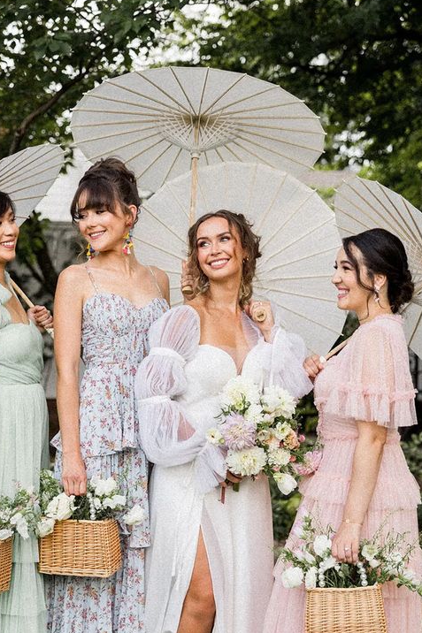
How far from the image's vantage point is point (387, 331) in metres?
3.49

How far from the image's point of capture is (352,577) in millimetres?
3416

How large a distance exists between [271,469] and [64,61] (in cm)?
534

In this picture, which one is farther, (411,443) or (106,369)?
(411,443)

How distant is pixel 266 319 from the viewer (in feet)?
12.7

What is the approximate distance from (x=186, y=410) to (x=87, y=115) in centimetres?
152

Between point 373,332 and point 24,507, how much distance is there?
56.2 inches

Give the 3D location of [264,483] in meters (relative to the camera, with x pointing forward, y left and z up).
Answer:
(3.77, -0.21, -0.65)

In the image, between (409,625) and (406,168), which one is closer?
(409,625)

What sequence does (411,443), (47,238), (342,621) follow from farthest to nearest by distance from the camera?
(47,238), (411,443), (342,621)

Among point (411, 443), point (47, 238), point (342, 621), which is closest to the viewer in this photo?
point (342, 621)

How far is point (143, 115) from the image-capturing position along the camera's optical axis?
4.44 m

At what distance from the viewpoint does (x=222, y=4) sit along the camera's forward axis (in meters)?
10.3

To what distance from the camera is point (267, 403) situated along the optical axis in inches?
136

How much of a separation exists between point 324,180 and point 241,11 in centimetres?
233

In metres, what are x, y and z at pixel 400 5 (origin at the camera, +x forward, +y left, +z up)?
(9.90, -1.90, 3.12)

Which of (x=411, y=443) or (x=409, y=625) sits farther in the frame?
(x=411, y=443)

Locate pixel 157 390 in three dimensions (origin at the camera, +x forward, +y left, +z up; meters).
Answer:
(3.61, 0.20, -0.28)

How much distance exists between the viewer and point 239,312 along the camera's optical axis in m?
3.92

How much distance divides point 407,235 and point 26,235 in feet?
19.3

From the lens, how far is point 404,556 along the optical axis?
344 cm

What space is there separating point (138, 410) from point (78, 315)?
44 centimetres

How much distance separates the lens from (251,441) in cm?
346
